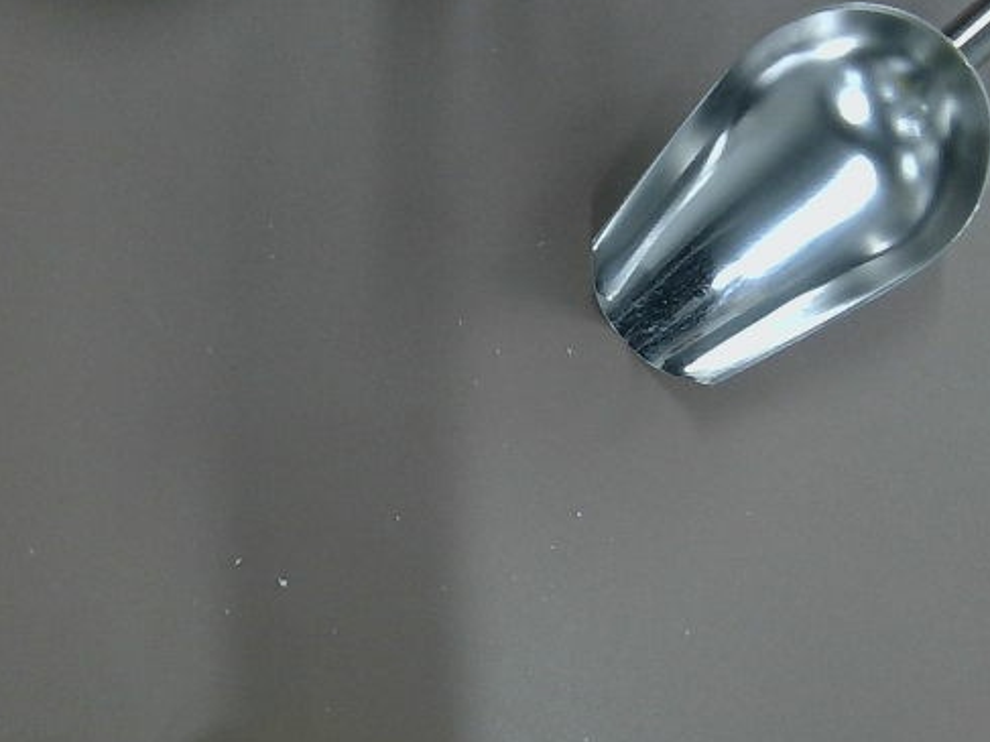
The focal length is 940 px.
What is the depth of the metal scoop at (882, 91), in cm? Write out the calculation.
Physical span ≈ 8.6 cm
Opposite edges: (807, 16), (981, 190)
Span in pixels = √((981 - 807)² + (190 - 16)²) = 246 px
Distance from the camera = focal length · physical span / span in pixels = 940 · 8.6 / 246 = 32.9 cm
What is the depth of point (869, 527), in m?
0.365
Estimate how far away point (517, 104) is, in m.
0.368
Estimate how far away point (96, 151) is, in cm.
37.1
